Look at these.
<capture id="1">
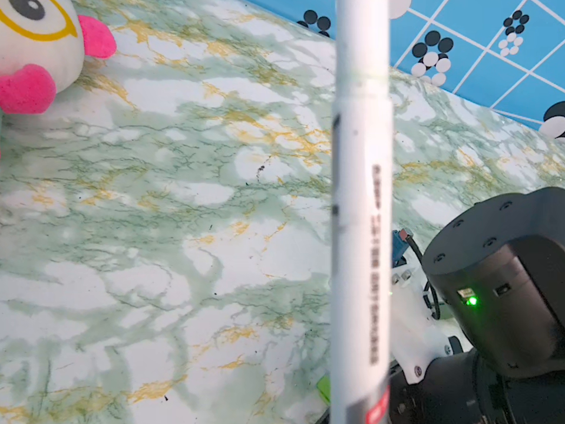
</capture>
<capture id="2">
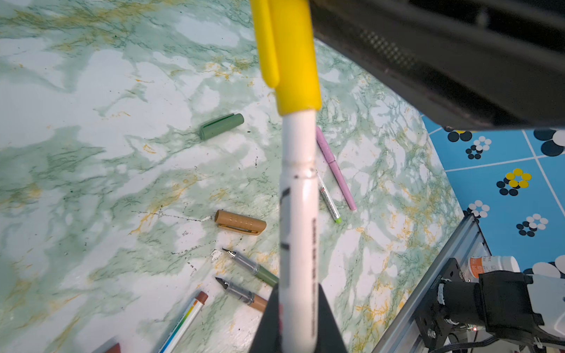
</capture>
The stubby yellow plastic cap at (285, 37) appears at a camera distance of 5.1 cm.
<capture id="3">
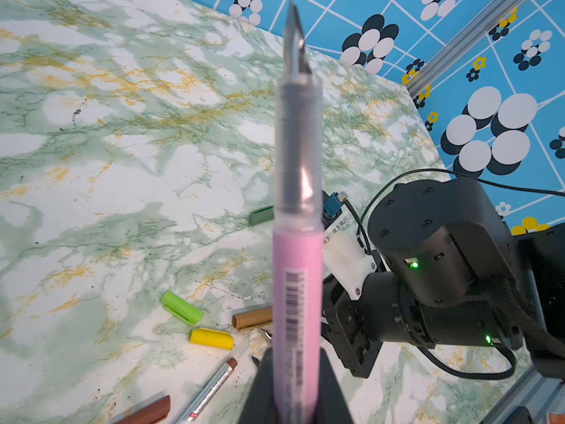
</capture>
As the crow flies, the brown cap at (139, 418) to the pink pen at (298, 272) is 24.3 cm.
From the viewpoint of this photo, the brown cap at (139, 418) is 22.9 cm away.
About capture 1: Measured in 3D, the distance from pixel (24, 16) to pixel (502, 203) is 35.0 cm.
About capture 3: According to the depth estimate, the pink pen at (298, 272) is 6.2 cm from the camera.
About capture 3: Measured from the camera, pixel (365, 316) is 25.0 cm away.
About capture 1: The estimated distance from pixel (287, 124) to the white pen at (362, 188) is 40.9 cm.
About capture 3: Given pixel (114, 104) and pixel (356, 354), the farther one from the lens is pixel (114, 104).
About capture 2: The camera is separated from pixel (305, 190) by 5.6 cm.
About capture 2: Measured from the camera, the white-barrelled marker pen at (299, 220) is 5.6 cm away.
